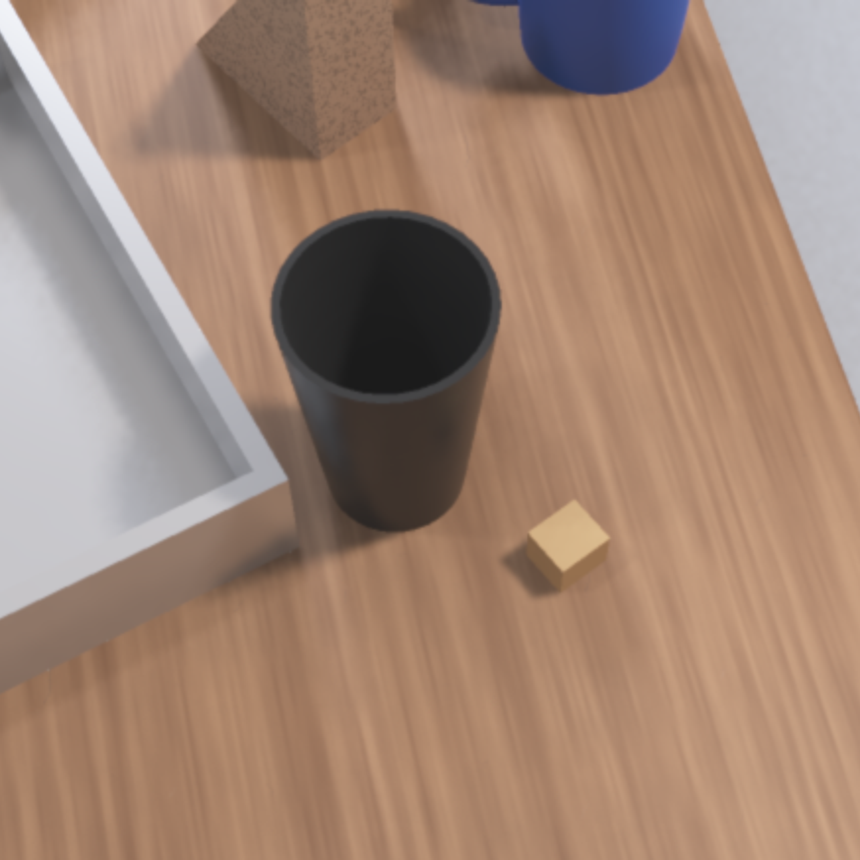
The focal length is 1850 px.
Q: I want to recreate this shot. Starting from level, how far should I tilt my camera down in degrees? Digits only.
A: 60
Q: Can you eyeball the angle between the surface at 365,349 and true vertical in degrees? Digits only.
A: 6
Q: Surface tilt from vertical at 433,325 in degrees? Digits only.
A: 6
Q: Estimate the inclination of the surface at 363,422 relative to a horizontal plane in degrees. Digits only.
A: 84
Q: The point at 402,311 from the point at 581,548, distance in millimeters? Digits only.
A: 103
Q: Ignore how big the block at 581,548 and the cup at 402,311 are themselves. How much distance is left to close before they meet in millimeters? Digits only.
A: 31
